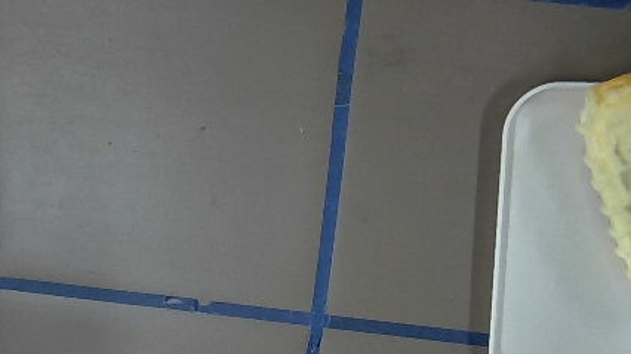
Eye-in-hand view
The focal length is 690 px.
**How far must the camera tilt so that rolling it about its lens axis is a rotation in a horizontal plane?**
roughly 9°

